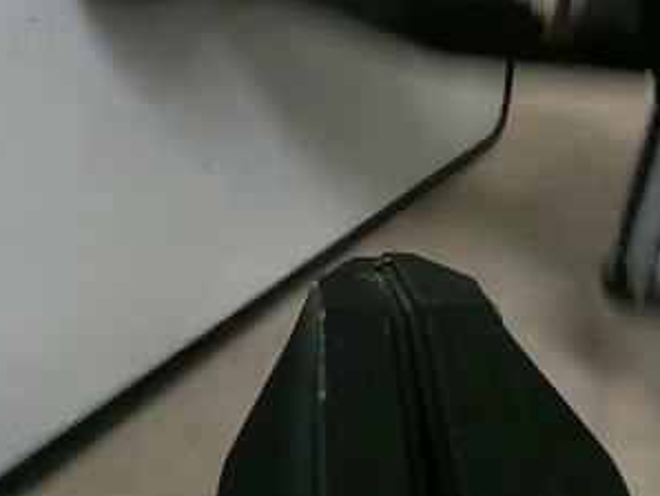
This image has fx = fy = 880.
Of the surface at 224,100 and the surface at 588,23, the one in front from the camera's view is the surface at 588,23.
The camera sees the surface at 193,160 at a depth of 18.1 centimetres.
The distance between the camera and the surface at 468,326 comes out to 7.7 centimetres.
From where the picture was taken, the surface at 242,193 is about 19.6 centimetres away.
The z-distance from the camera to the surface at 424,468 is 6.5 centimetres.
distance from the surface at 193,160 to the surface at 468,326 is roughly 11.5 centimetres
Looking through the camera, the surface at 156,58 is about 16.7 centimetres away.
